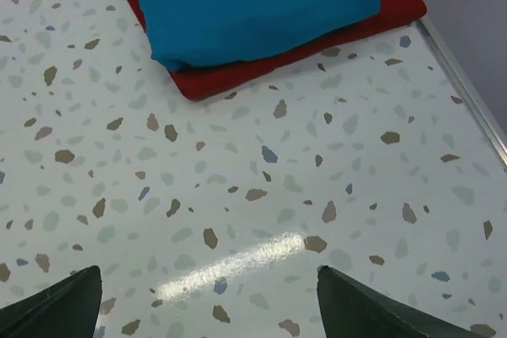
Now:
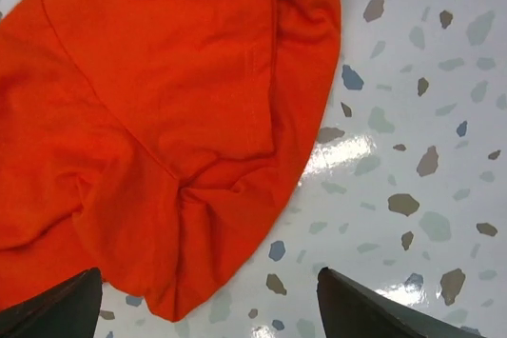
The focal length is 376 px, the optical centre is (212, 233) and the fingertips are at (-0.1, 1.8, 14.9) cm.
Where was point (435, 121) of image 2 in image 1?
[330, 184]
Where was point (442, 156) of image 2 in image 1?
[338, 208]
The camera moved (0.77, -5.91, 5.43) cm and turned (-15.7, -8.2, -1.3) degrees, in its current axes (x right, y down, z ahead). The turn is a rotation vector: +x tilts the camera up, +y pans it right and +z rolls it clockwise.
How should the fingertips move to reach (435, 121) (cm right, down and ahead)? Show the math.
In image 1: (330, 184)
Lens distortion: small
With the camera's turn undone = (330, 184) rotated by (15.7, 8.2, 1.3) degrees = (408, 69)
Disparity in y = 69 - 121 = -52 px
Pixels from centre = 69 - 233 = -164 px
Depth = (focal length * move down - pixels from centre * move ahead) / disparity = (376 * (-5.91) - (-164) * 5.43) / (-52) = (-2222.16 - (-890.52)) / (-52) = -1331.64 / (-52) = 25.6 cm
Right of the camera: about 15.4 cm
Down from the camera: about -7.7 cm
From the fingertips = (right, down, depth) - fingertips = (15.4, -7.7, 25.6) - (-0.1, 1.8, 14.9) = (15.5, -9.5, 10.7) cm
Between the fingers? no
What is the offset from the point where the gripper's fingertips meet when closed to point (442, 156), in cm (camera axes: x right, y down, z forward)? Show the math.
In image 1: (338, 208)
Lens distortion: small
With the camera's turn undone = (338, 208) rotated by (15.7, 8.2, 1.3) degrees = (413, 98)
Disparity in y = 98 - 156 = -58 px
Pixels from centre = 98 - 233 = -135 px
Depth = (focal length * move down - pixels from centre * move ahead) / disparity = (376 * (-5.91) - (-135) * 5.43) / (-58) = (-2222.16 - (-733.05)) / (-58) = -1489.11 / (-58) = 25.7 cm
Right of the camera: about 16.0 cm
Down from the camera: about -5.3 cm
From the fingertips = (right, down, depth) - fingertips = (16.0, -5.3, 25.7) - (-0.1, 1.8, 14.9) = (16.1, -7.1, 10.8) cm
Between the fingers? no
